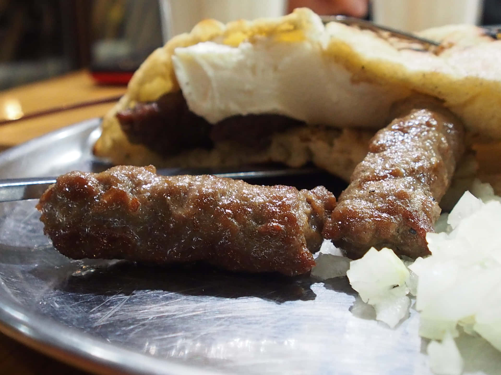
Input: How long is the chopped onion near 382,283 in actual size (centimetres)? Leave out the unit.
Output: 1.7
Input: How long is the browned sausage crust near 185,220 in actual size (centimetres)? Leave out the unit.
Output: 7.0
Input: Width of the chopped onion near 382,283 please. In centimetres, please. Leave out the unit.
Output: 1.2
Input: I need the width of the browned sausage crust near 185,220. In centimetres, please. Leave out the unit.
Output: 2.1
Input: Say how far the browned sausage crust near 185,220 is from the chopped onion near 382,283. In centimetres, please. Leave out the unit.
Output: 4.9
